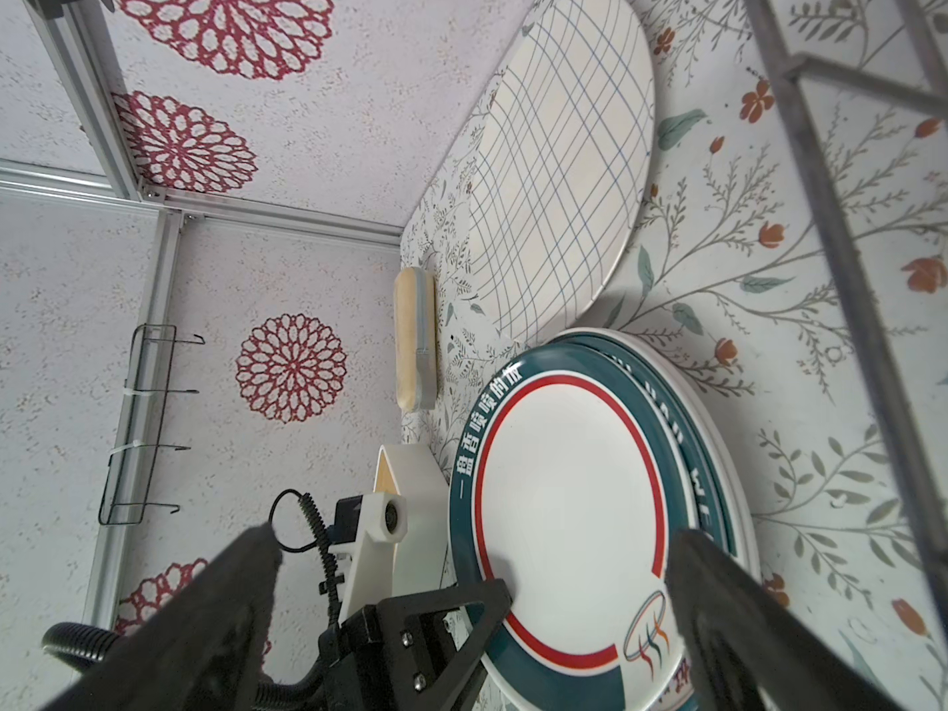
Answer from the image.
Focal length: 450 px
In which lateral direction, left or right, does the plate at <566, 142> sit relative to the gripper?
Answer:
Right
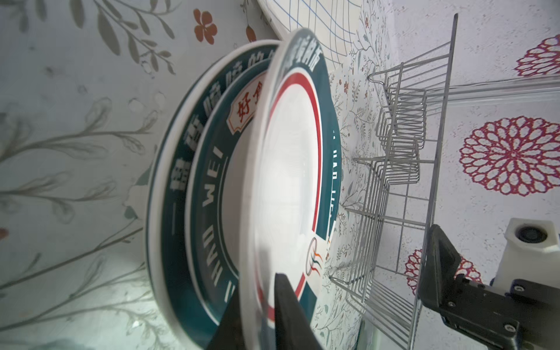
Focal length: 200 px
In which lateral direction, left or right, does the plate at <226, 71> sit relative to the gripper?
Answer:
Left
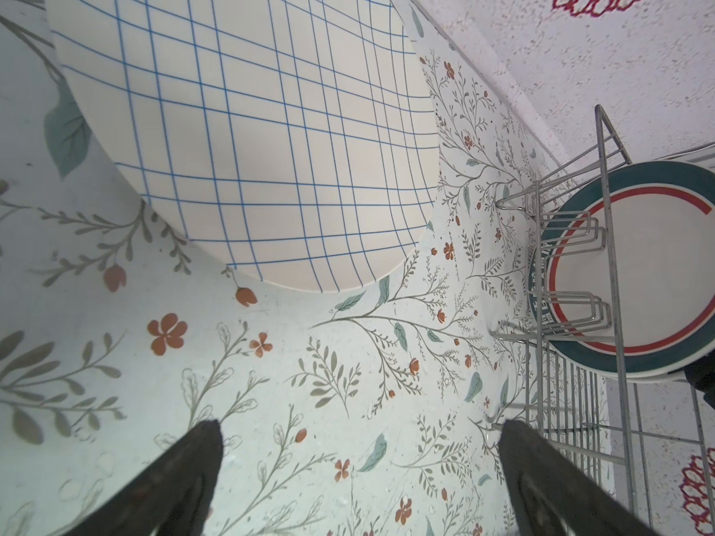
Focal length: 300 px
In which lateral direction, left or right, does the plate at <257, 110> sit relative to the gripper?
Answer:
Left
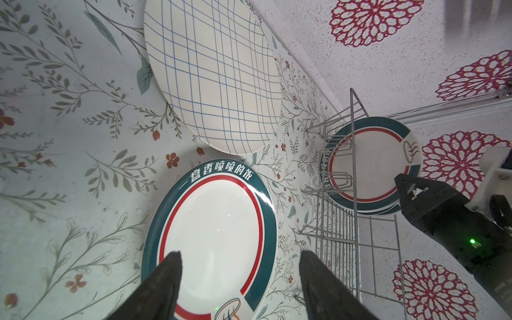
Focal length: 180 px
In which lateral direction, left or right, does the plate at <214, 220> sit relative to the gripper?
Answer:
Left
